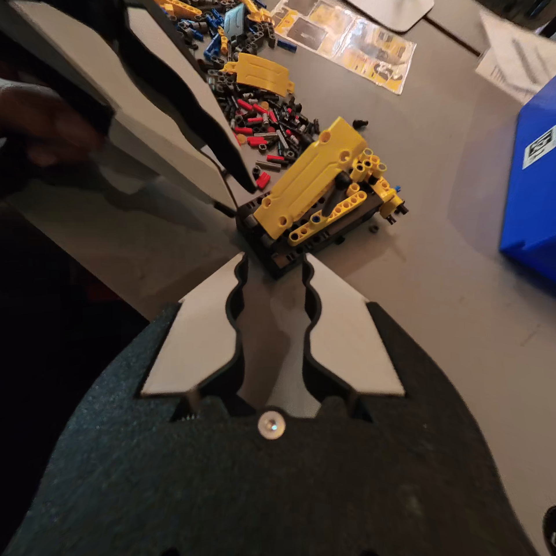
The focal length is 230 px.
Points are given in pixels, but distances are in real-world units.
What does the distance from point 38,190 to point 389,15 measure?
0.50m

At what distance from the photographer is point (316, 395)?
0.08 metres

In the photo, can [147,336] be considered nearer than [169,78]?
Yes

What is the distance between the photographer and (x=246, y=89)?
0.781 ft

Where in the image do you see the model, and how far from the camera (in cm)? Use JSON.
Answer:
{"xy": [316, 192], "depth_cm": 13.3}

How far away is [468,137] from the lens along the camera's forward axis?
0.29 m

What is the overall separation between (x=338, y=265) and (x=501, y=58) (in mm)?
497

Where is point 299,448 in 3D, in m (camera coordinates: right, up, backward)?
(0.004, -0.036, -0.049)

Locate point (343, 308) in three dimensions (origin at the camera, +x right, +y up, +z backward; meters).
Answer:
(0.026, -0.012, -0.092)

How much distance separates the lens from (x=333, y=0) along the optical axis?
0.34 metres

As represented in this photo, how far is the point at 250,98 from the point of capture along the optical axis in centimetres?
23.5

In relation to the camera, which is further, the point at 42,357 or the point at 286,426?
the point at 42,357

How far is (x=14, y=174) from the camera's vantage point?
0.537 ft

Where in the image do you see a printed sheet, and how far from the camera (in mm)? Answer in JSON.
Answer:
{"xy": [346, 42], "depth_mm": 308}

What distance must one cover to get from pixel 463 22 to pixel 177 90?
0.56 meters

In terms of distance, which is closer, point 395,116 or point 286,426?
point 286,426

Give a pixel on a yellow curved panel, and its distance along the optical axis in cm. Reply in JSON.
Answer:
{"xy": [261, 73], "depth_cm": 23.0}

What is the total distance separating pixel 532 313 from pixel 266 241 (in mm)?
263

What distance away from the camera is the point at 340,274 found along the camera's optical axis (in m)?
0.20

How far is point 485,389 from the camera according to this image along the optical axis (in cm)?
18.6
